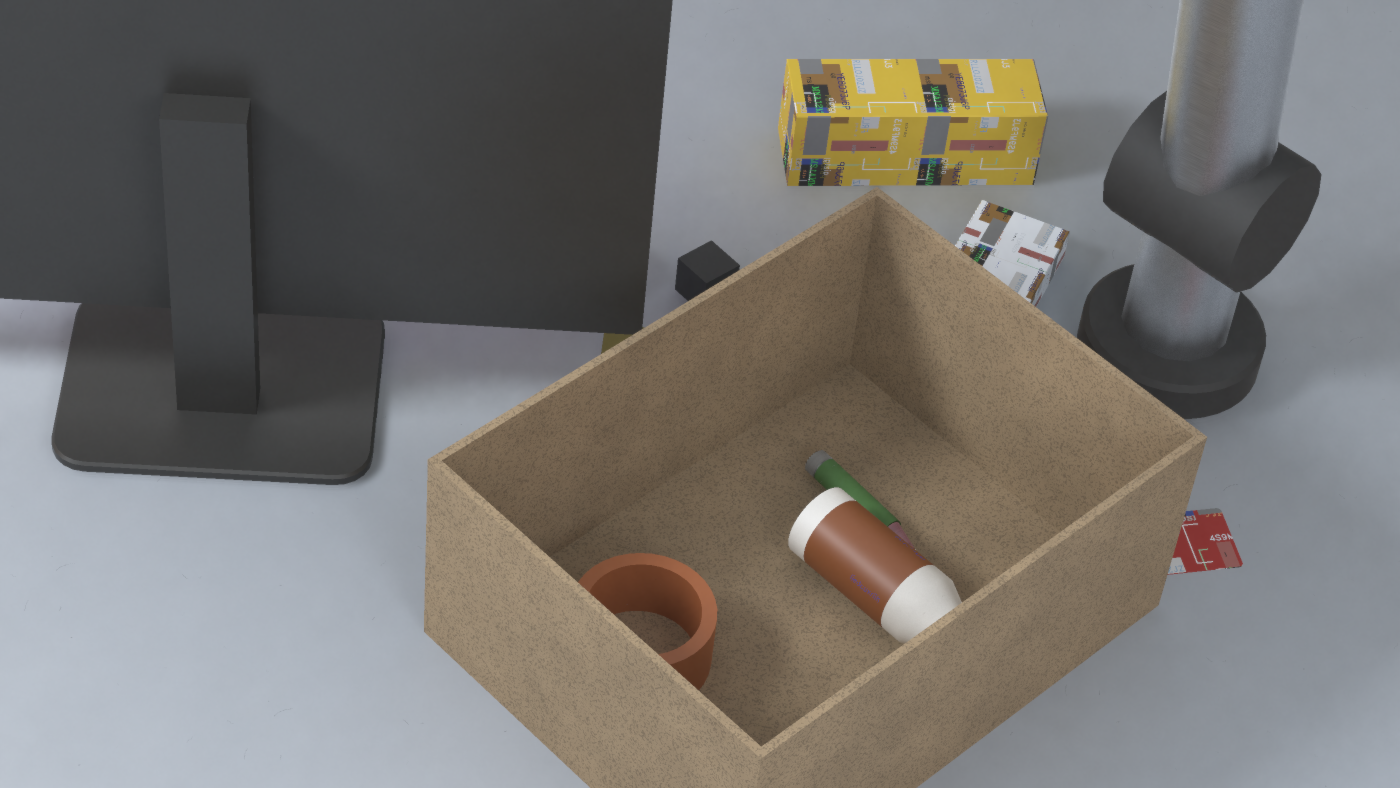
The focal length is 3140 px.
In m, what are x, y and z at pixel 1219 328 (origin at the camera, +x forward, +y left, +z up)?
(2.242, -0.371, 0.047)

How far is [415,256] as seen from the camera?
210.9cm

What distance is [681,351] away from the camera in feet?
6.847

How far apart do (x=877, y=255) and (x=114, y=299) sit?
0.525 m

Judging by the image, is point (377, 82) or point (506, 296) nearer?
point (377, 82)

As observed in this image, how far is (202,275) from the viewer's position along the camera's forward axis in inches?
82.12

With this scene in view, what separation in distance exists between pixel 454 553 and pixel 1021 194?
64.1cm

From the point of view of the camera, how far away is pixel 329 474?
7.058 ft

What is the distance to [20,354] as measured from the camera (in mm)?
2219

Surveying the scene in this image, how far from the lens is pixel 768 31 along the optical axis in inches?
99.47

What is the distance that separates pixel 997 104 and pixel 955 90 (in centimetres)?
3.4

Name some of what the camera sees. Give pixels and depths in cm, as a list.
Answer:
- cube (703, 269): 228.6 cm
- box (911, 122): 236.5 cm

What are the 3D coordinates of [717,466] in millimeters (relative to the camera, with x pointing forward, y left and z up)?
(2194, -12, -51)

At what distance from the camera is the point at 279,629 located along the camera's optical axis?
206.8 cm

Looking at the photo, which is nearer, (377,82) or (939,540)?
(377,82)

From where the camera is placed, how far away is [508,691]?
6.637 ft

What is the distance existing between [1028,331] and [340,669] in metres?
0.507

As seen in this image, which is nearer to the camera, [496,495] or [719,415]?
[496,495]
